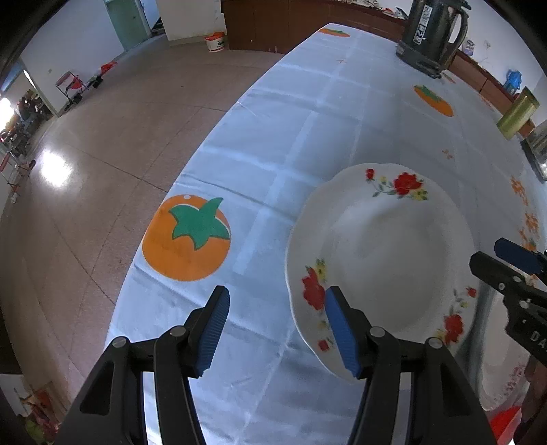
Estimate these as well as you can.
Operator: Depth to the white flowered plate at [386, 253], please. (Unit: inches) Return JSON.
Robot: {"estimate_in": 6.4}
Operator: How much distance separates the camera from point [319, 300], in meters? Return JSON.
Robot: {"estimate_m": 0.136}
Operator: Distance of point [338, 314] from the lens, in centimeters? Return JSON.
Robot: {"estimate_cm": 9.1}
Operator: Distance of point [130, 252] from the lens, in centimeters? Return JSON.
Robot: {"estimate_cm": 102.3}
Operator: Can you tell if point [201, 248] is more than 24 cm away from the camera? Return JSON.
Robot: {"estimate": false}
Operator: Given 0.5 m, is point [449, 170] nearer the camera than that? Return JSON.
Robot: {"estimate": true}
